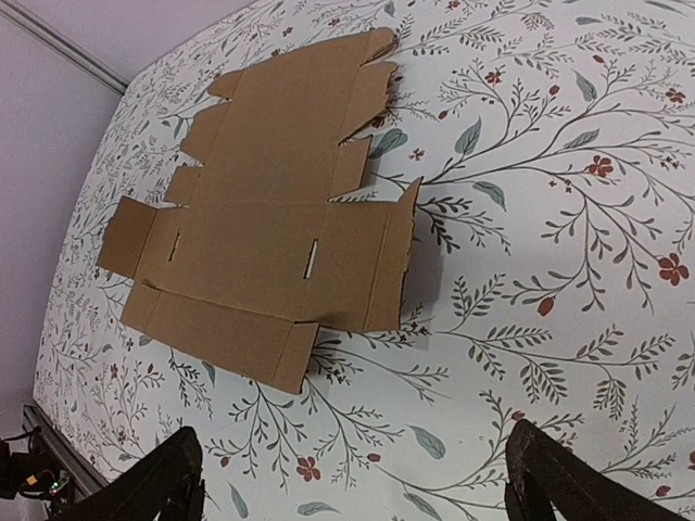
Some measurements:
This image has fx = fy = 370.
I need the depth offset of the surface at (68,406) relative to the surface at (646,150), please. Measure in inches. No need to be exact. ~9 inches.
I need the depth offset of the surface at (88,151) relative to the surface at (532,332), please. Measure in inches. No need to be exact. ~18 inches.
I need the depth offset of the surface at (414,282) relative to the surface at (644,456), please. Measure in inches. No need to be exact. ~4 inches.
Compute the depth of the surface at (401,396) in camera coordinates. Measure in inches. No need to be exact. ~8 inches.
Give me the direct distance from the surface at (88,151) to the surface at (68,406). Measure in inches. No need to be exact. ~21 inches.
